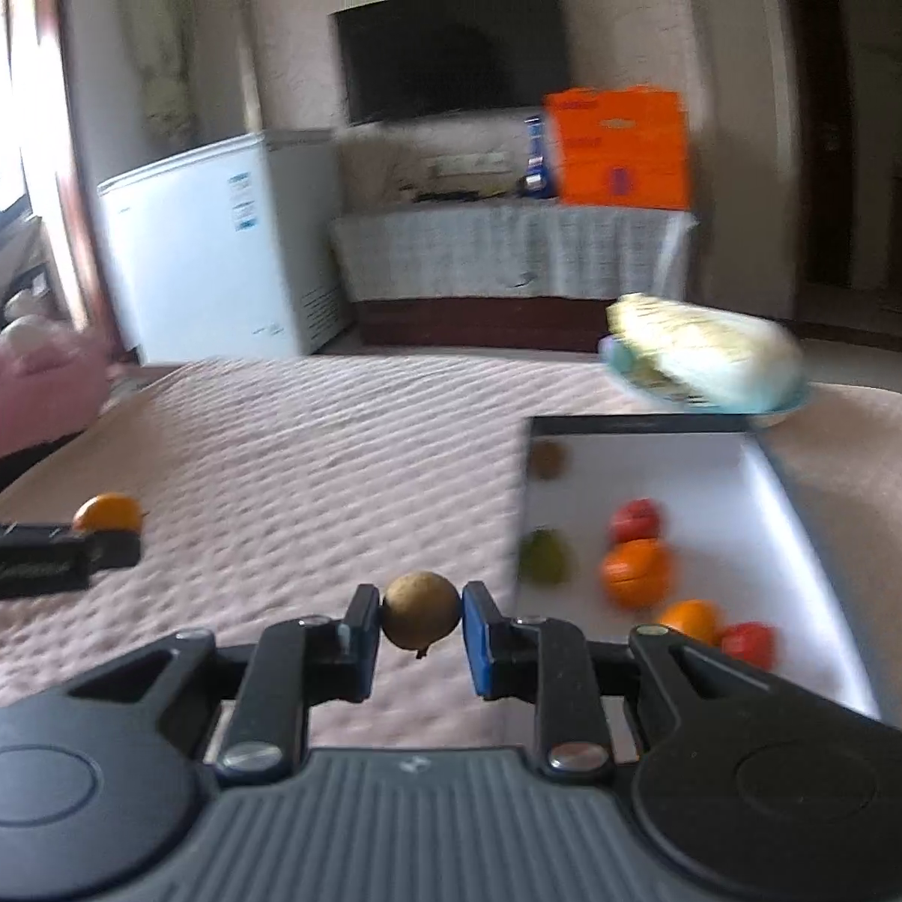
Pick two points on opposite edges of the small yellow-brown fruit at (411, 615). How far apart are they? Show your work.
Actual span ≈ 2.0 cm
Opposite edges: (387, 637), (449, 582)
Span in the image = √((449 - 387)² + (637 - 582)²) = 83 px
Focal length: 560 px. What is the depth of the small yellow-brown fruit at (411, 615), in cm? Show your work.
Distance from the camera = focal length × actual span / span in the image = 560 × 2.0 / 83 = 13.5 cm
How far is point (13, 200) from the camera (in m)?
1.069
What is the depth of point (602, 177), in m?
1.487
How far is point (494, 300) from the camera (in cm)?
180.9
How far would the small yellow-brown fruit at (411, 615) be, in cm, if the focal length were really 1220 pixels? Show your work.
Distance from the camera = focal length × actual span / span in the image = 1220 × 2.0 / 83 = 29.4 cm
